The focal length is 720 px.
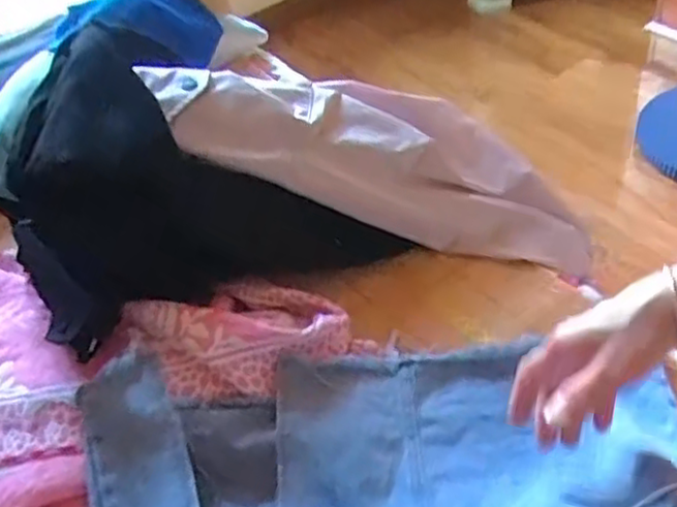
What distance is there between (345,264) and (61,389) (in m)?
0.276

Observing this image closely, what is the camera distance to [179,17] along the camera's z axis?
0.961m

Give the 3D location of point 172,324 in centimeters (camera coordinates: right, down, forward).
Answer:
(-14.1, 6.1, 62.6)

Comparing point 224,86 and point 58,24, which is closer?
point 224,86

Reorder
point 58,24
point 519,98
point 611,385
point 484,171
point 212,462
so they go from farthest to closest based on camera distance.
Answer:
point 519,98, point 58,24, point 484,171, point 212,462, point 611,385

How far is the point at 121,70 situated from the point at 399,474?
41.5 cm

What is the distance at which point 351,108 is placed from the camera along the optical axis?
0.743 metres

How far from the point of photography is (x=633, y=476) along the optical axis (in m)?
0.489

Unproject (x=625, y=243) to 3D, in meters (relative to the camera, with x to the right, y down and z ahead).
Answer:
(0.525, -0.019, 1.289)

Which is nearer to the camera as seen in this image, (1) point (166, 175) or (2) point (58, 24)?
(1) point (166, 175)

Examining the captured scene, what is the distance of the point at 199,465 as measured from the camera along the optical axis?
58.6cm

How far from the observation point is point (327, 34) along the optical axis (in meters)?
1.855

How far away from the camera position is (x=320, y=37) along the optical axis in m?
1.866

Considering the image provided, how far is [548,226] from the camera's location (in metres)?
0.731

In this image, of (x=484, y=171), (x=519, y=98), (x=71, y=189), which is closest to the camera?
(x=71, y=189)

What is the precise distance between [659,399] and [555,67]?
1347 millimetres

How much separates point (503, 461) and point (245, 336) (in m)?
0.230

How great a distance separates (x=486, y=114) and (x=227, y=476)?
1.185 meters

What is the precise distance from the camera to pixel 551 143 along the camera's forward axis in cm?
150.6

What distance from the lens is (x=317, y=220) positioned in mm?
700

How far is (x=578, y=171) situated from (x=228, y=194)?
105.3 cm

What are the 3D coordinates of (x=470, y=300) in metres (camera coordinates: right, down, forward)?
(0.129, 0.046, 0.695)

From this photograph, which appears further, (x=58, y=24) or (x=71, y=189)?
(x=58, y=24)
